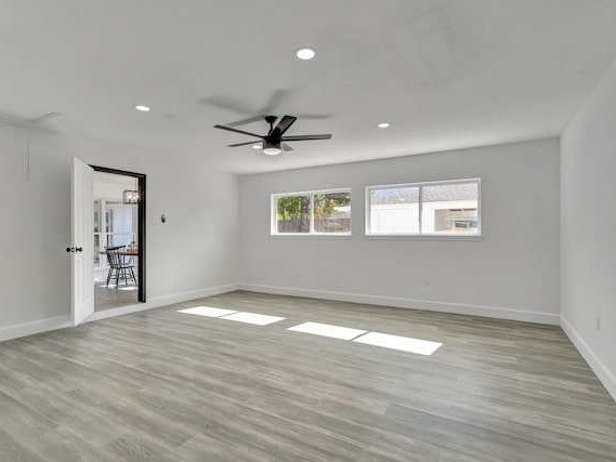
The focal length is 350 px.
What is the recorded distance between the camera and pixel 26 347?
3.62 m

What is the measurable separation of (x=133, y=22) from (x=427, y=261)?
4808mm

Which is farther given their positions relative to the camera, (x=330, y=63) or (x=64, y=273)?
(x=64, y=273)

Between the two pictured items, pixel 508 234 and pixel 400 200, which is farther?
pixel 400 200

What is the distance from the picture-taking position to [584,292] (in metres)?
3.48

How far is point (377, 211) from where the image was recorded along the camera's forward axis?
6.01 m

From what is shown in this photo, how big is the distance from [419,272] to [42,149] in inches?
215

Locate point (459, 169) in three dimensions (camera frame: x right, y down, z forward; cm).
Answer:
(226, -92, 526)

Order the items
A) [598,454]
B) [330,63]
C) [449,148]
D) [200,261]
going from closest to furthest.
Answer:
1. [598,454]
2. [330,63]
3. [449,148]
4. [200,261]

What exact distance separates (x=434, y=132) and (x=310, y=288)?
11.7ft

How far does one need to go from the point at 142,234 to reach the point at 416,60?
4649mm

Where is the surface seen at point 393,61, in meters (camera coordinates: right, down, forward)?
(0.62, -1.23, 2.54)

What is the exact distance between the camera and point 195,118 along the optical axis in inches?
147

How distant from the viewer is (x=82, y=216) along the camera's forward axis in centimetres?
438

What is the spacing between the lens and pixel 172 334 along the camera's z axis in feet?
13.6

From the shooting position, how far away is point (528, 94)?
317 centimetres

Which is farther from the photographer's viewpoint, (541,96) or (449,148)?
(449,148)

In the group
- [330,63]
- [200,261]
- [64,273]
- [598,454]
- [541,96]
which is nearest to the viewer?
[598,454]

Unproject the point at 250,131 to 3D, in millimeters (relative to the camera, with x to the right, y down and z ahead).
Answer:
(-700, -1206, 4207)

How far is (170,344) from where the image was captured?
377 centimetres

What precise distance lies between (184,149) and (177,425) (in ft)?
13.0

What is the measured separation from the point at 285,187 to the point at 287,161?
3.13ft

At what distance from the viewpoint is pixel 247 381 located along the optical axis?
112 inches
